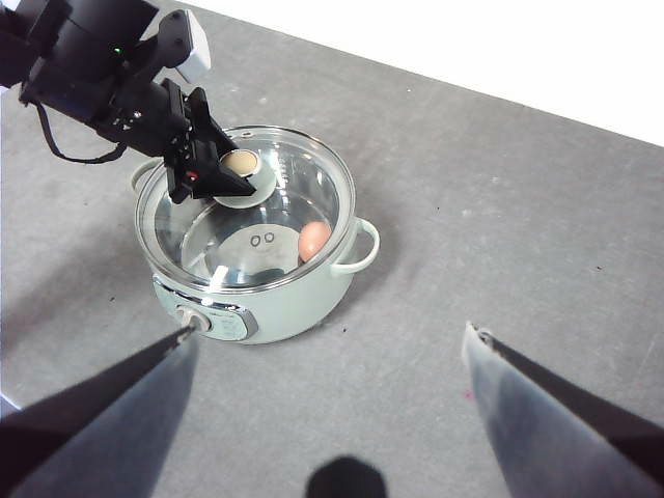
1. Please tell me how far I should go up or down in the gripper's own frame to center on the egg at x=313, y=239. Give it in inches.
down 4.6
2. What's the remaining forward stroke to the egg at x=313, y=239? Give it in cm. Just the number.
40.9
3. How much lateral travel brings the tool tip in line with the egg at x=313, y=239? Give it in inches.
left 1.2
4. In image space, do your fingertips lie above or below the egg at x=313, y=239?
below
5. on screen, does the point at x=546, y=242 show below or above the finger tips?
above
